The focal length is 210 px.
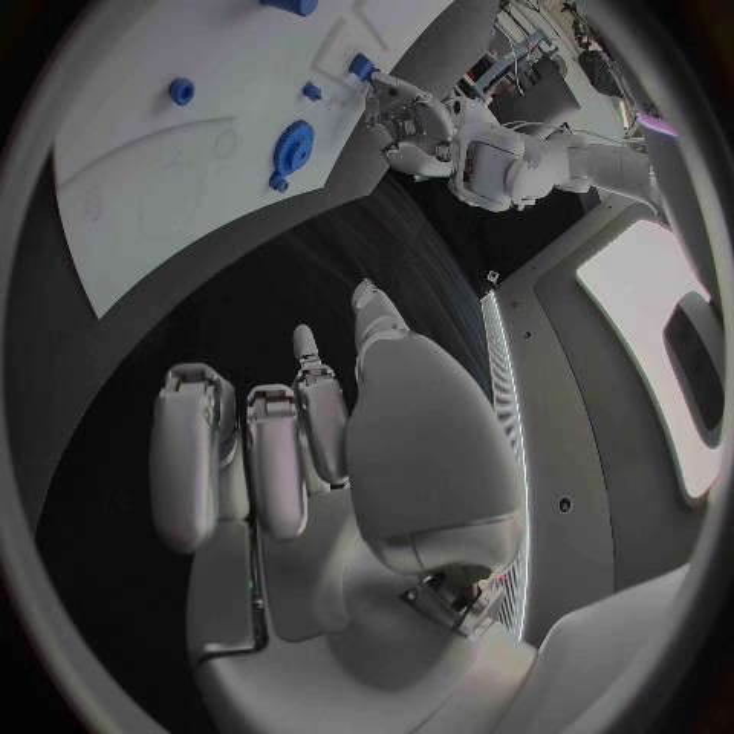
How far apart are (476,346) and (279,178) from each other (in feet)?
7.207

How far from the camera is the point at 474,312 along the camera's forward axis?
7.611 ft

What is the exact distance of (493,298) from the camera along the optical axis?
2.655 metres

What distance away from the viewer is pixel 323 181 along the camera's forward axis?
0.344m

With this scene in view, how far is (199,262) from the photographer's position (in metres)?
0.208

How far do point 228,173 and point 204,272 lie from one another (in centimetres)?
12.5

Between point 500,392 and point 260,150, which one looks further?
point 500,392

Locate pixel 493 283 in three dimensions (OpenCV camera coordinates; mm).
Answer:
(2030, -1023, 2699)

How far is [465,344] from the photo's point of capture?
5.638 ft

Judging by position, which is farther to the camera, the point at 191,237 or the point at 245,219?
the point at 245,219

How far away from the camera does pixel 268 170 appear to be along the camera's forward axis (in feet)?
0.642

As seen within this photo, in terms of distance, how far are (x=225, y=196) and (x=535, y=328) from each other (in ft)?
8.903

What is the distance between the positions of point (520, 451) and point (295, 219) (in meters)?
1.989

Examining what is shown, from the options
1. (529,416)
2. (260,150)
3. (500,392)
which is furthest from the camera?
(500,392)

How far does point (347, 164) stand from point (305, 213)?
0.481ft

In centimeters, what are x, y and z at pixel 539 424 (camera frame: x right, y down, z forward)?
(152.7, 39.9, 135.4)

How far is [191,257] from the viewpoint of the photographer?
0.189 metres

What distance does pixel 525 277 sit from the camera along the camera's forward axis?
2.305 meters

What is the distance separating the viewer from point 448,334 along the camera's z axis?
149.3 cm

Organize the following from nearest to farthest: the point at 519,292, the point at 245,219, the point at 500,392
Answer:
the point at 245,219, the point at 500,392, the point at 519,292

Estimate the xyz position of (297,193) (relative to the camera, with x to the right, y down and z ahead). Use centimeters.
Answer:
(-11.2, -24.2, 30.2)

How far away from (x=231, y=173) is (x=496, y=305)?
10.530 feet

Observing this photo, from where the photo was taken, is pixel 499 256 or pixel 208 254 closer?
pixel 208 254
